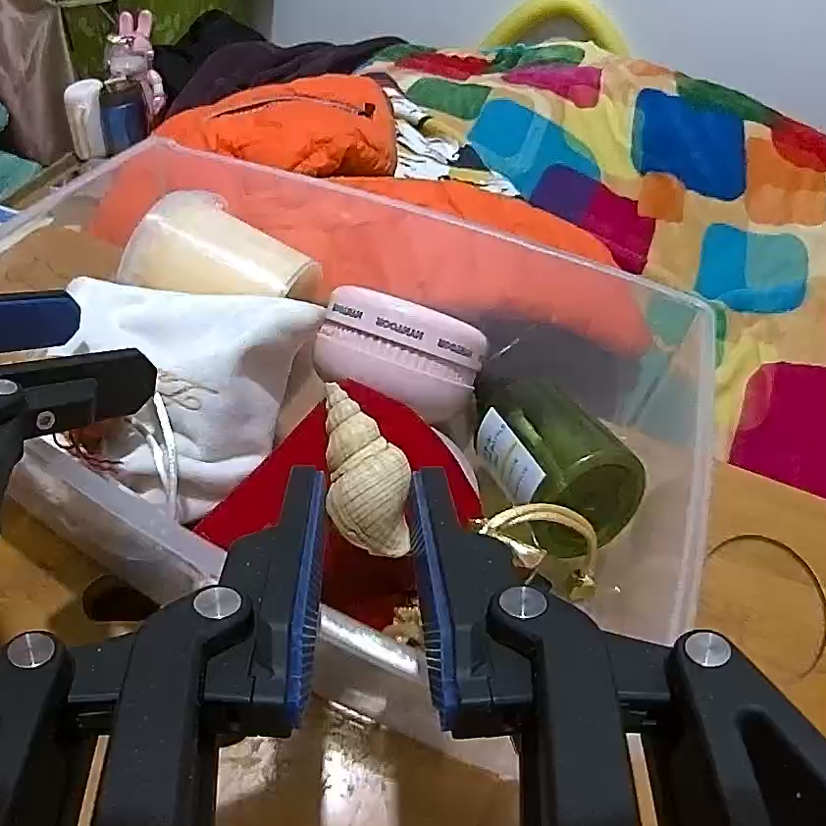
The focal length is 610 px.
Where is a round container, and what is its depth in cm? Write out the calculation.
Pixel: (186, 246)
Edges: (130, 235), (300, 253)
Size in pixels = sqrt((300 - 130)^2 + (253 - 235)^2) = 171 px
Actual size ≈ 6.8 cm
Depth = focal length * actual size / size in pixels = 610 * 6.8 / 171 = 24.3 cm
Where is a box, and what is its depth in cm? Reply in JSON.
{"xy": [628, 347], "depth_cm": 21.7}
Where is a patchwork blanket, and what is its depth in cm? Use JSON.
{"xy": [802, 232], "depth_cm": 51.5}
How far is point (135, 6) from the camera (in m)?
1.389
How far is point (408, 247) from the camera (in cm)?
24.0
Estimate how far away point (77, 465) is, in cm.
13.3
